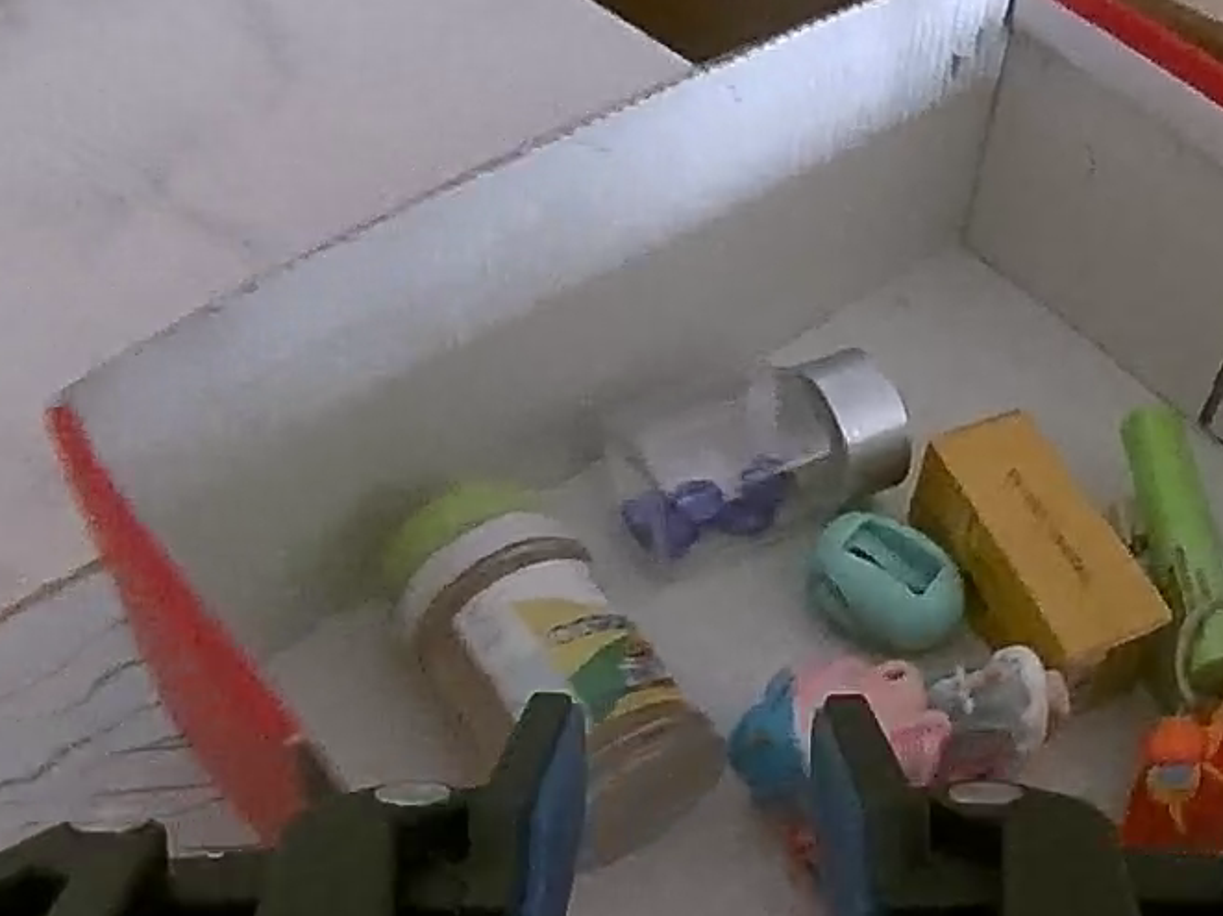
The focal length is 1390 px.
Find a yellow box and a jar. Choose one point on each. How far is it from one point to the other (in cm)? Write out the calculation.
Yellow box: pixel (1057, 580), depth ≈ 31.2 cm
Jar: pixel (502, 604), depth ≈ 28.3 cm
Offset in the image plane ≈ 12.3 cm
Depth offset = 31.2 - 28.3 = 2.9 cm
Total distance = √(offset in the image plane² + depth offset²) = √(12.3² + 2.9²) = 12.6 cm
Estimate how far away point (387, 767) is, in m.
0.302
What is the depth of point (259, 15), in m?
0.505
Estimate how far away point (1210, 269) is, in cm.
36.0
